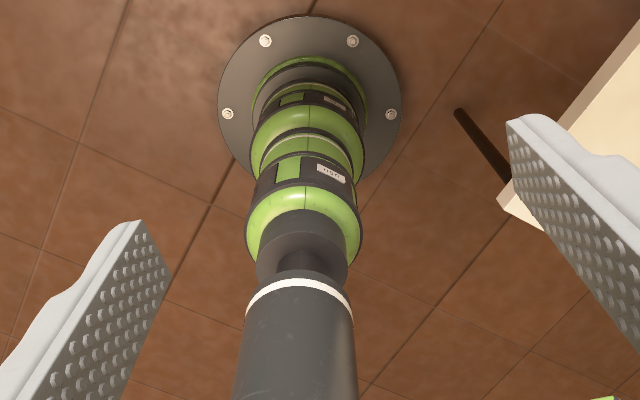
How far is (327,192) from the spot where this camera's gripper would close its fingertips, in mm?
498

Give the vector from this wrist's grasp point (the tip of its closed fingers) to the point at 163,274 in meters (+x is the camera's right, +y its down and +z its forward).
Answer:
(-0.048, 0.021, 0.005)

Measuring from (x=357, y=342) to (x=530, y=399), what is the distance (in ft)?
2.034

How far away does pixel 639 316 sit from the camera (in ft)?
0.275

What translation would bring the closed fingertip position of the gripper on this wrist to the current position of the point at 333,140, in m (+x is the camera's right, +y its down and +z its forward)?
(0.020, -0.098, 0.677)

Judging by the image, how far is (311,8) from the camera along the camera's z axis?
1.089 meters

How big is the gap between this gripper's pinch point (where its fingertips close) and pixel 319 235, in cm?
44.1

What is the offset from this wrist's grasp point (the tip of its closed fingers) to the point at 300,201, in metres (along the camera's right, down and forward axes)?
(-0.026, 0.000, 0.486)

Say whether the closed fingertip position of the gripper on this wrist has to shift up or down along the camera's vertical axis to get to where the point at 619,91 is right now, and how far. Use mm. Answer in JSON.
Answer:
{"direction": "up", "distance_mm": 152}

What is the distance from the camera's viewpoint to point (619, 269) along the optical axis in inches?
3.35

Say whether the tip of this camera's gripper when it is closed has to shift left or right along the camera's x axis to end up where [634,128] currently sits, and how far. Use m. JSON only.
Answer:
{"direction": "right", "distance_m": 0.450}

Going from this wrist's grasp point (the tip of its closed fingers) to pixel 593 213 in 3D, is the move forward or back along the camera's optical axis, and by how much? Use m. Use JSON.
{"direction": "back", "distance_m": 0.055}

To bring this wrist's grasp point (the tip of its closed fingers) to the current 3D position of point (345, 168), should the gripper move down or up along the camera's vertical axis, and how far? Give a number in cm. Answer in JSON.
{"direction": "up", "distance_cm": 4.9}

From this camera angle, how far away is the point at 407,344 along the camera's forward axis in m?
1.532

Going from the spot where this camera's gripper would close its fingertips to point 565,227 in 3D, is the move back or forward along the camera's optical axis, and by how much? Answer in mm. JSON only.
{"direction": "back", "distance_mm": 37}

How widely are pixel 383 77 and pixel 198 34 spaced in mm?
417

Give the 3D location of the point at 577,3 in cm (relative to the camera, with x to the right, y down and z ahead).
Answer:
(55.2, -42.1, 108.6)

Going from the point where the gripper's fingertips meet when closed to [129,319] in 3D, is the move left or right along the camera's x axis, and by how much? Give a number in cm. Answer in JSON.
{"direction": "left", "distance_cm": 4.9}

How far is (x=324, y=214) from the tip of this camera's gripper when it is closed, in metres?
0.488

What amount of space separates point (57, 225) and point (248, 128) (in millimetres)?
601
